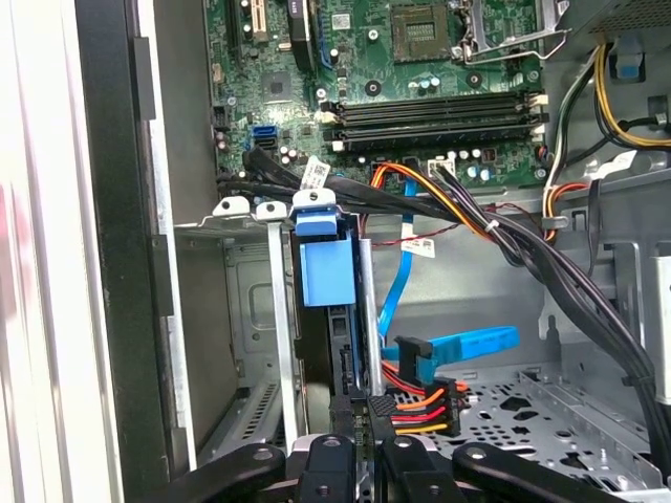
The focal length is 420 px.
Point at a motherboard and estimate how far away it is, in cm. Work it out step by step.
Position in the image: (358, 84)
Edges: (212, 94), (542, 94)
Size in the image = 542 - 212 = 330 px
Actual size ≈ 24.0 cm
Distance = focal length * actual size / size in the image = 420 * 24.0 / 330 = 30.5 cm
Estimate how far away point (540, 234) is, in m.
0.310
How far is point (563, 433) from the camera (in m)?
0.232
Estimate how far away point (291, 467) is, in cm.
10.8
